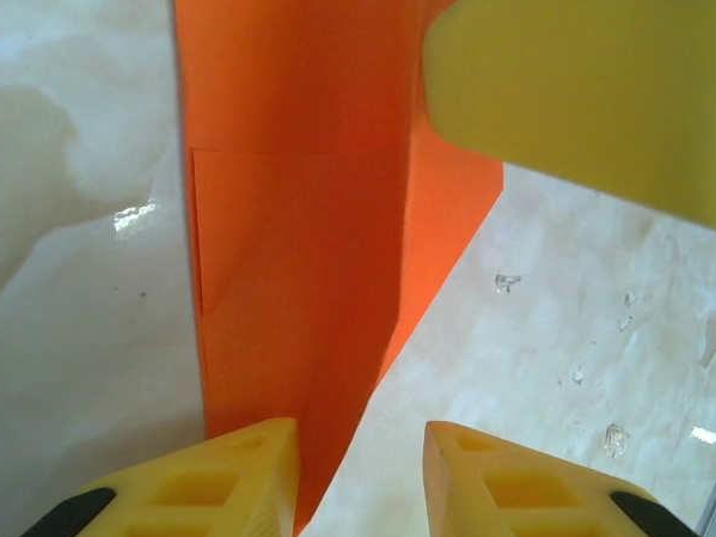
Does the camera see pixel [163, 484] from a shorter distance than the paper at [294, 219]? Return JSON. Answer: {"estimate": true}
